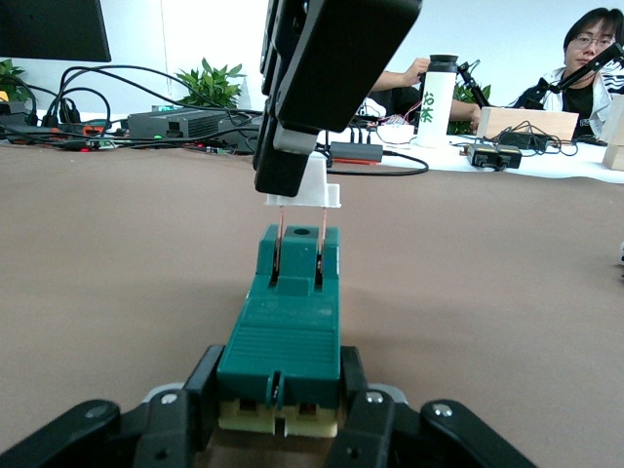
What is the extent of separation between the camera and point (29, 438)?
9.7 centimetres

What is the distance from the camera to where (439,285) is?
0.258 metres

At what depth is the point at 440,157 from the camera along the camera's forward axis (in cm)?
81.1

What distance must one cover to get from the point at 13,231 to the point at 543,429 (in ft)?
1.256

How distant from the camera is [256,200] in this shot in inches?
16.50

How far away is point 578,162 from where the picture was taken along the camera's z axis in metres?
0.851

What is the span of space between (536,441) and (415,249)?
183mm

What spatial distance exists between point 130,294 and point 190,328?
0.054 m

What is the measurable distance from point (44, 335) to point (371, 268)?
0.659 ft

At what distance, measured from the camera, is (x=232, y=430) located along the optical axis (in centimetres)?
14.2

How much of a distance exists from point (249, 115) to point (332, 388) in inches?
28.57

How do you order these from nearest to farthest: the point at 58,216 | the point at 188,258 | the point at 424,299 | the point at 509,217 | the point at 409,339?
the point at 409,339 < the point at 424,299 < the point at 188,258 < the point at 58,216 < the point at 509,217

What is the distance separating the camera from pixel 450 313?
22.6 centimetres

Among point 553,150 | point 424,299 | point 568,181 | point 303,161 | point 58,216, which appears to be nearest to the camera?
point 303,161

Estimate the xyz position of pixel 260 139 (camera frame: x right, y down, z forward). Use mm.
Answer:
(-28, -51, 197)

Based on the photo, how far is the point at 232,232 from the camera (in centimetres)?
32.9

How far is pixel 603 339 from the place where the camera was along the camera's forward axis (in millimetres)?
208

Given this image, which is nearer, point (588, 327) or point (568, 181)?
point (588, 327)

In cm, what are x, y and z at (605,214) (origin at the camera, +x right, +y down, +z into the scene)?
(33.7, -2.7, 43.3)

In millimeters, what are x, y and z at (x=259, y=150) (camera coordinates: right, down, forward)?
(-28, -46, 196)

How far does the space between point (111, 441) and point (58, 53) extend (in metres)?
0.906

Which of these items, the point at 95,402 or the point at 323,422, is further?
the point at 323,422

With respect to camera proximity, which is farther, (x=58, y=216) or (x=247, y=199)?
(x=247, y=199)
